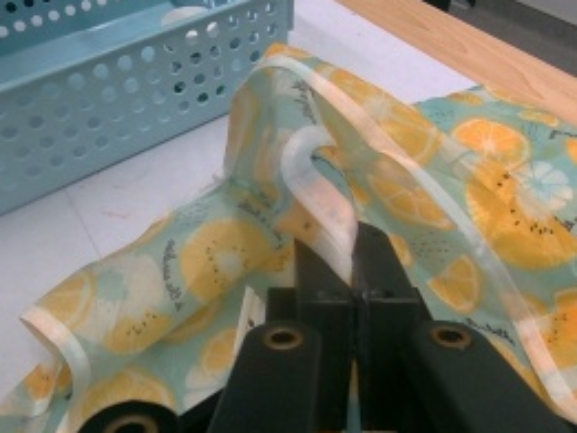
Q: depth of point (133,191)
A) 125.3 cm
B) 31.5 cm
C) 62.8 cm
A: B)
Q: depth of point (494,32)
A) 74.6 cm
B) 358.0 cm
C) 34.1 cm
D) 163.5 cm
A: D)
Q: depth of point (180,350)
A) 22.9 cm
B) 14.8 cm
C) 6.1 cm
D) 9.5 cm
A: A)
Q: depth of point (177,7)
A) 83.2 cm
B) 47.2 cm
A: B)
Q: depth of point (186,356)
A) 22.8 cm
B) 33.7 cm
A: A)
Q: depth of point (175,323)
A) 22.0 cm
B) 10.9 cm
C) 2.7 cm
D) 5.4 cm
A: A)
